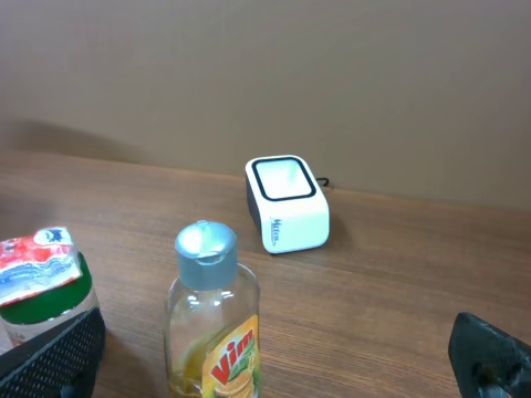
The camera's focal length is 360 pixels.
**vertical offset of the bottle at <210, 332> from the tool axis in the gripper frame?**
down: 70 mm

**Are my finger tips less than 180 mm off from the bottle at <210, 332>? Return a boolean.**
true

